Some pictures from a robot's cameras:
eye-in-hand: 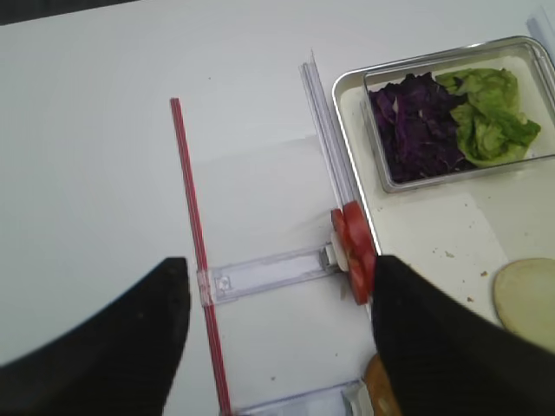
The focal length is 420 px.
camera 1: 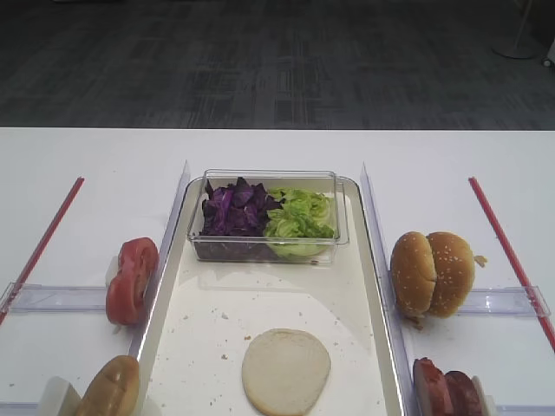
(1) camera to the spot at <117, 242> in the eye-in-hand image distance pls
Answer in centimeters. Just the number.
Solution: 47
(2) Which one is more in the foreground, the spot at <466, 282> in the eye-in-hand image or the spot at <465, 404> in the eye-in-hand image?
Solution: spot at <465, 404> in the eye-in-hand image
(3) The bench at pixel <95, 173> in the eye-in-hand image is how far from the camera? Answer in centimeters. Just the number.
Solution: 49
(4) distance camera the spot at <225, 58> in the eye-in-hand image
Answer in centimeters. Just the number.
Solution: 53
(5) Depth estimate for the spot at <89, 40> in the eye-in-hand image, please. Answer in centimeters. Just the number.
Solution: 54
